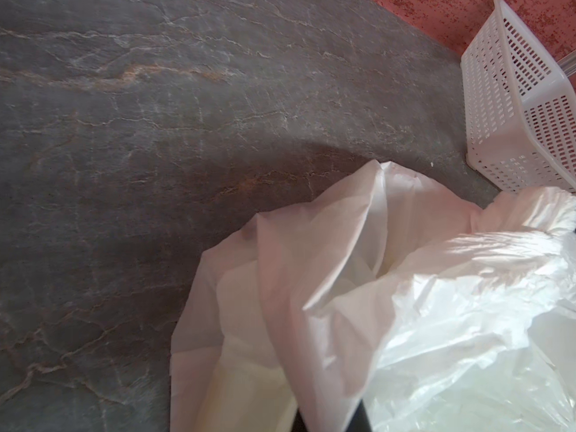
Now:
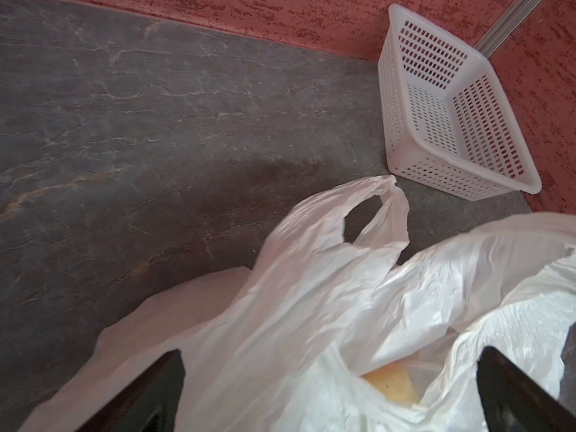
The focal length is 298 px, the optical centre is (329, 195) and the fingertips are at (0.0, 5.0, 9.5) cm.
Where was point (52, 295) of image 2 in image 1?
[162, 183]
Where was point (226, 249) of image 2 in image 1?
[326, 191]
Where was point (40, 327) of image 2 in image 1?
[148, 214]
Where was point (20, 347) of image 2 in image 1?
[127, 229]
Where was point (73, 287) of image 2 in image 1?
[183, 182]
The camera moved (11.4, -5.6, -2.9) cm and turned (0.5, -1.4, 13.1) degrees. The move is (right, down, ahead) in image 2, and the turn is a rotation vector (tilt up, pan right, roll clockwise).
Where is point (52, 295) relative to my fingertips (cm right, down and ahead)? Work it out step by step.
Same point in image 1: (162, 183)
Lens distortion: small
Without the rotation = (162, 183) rotated by (-0.5, 1.4, -13.1) degrees = (173, 223)
Parallax in x = 173 - 52 = 121 px
Pixels from centre = 173 - 329 = -156 px
Depth = (focal length * move right - pixels from centre * move ahead) / parallax = (298 * 11.4 - (-156) * (-2.9)) / 121 = (3397.2 - 452.4) / 121 = 2944.8 / 121 = 24.3 cm
Right of the camera: about -22.7 cm
Down from the camera: about 7.7 cm
Offset = (right, down, depth) - fingertips = (-22.7, 7.7, 24.3) - (0.0, 5.0, 9.5) = (-22.7, 2.7, 14.8) cm
Between the fingers? no
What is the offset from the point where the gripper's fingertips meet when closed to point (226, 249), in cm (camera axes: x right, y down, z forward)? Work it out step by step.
Same point in image 1: (326, 191)
Lens distortion: small
Without the rotation = (326, 191) rotated by (-0.5, 1.4, -13.1) degrees = (333, 194)
Parallax in x = 333 - 226 = 107 px
Pixels from centre = 333 - 329 = 4 px
Depth = (focal length * move right - pixels from centre * move ahead) / parallax = (298 * 11.4 - 4 * (-2.9)) / 107 = (3397.2 - (-11.6)) / 107 = 3408.8 / 107 = 31.9 cm
Right of the camera: about -11.0 cm
Down from the camera: about 5.5 cm
Offset = (right, down, depth) - fingertips = (-11.0, 5.5, 31.9) - (0.0, 5.0, 9.5) = (-11.0, 0.5, 22.4) cm
Between the fingers? no
